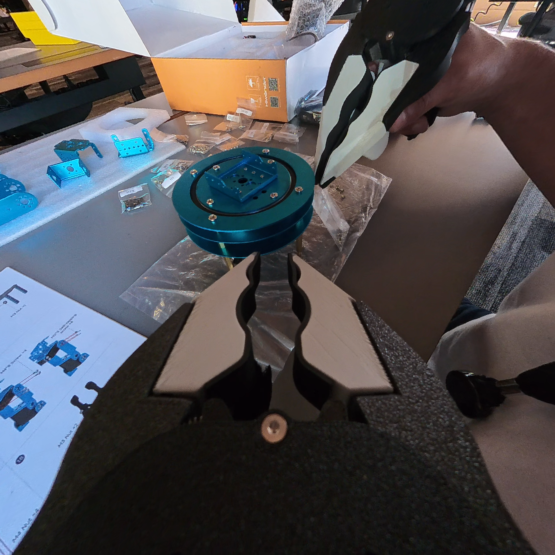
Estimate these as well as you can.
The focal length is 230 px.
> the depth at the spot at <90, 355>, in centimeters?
The camera is 19.5 centimeters from the spot at <90, 355>.
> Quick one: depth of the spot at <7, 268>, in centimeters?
About 26.1 centimeters from the camera.
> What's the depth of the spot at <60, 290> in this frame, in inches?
The depth is 9.4 inches.
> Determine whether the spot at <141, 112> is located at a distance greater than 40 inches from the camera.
No
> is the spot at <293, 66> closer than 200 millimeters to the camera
No
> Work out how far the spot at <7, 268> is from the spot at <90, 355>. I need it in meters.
Close to 0.176 meters.
